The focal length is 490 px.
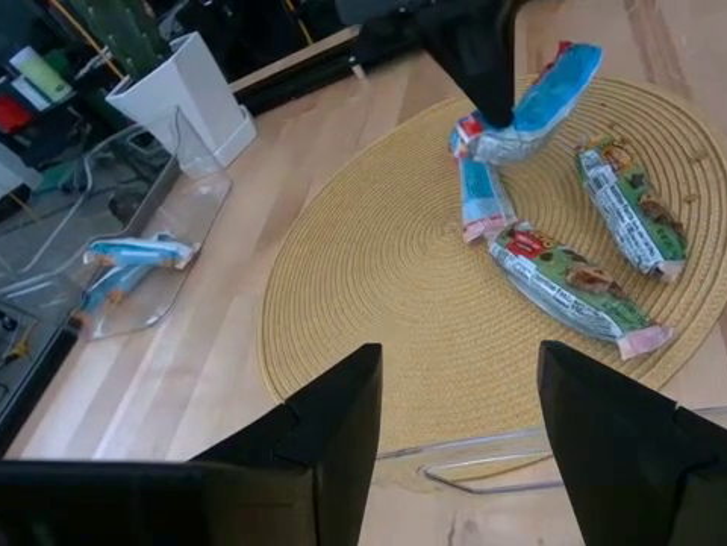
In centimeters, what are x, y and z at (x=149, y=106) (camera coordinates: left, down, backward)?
(27.3, -21.2, -64.8)

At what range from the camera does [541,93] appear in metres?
0.300

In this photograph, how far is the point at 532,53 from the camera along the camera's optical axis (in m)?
0.500

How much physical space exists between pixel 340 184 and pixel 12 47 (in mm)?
3440

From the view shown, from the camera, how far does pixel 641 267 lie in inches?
10.12

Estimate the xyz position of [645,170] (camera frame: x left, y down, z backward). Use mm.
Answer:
(-193, -70, -320)

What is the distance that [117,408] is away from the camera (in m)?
0.464

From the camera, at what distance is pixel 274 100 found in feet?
2.527

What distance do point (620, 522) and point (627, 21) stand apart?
51.8 cm

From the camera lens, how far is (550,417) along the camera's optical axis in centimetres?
9.5

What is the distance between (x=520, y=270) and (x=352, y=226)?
19.8 centimetres

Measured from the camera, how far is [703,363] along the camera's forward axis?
22.9 cm

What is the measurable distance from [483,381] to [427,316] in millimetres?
69

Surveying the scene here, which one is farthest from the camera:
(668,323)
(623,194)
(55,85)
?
(55,85)

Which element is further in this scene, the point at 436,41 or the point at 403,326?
the point at 403,326

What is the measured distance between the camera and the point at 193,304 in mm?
519

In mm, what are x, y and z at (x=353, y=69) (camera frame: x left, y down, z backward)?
(13, -285, -691)

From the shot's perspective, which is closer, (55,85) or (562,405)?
(562,405)

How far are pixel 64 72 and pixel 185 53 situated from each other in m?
2.604

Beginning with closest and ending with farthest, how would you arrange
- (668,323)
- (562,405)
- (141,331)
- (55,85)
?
(562,405) < (668,323) < (141,331) < (55,85)

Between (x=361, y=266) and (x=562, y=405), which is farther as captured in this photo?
(x=361, y=266)

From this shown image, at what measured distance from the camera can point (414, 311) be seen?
1.139 ft

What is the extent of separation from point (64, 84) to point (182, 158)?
2555 mm
